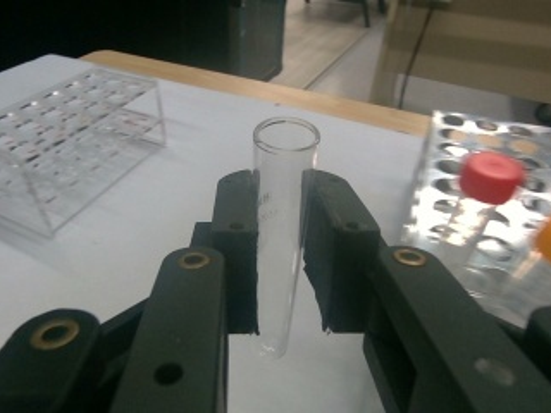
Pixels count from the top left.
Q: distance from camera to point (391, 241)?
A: about 29.8 centimeters
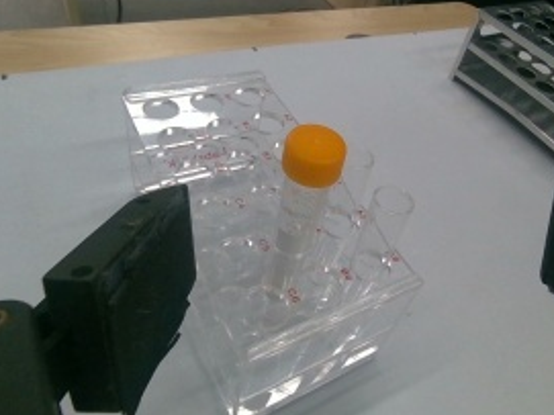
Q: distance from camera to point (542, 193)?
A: about 33.3 centimeters
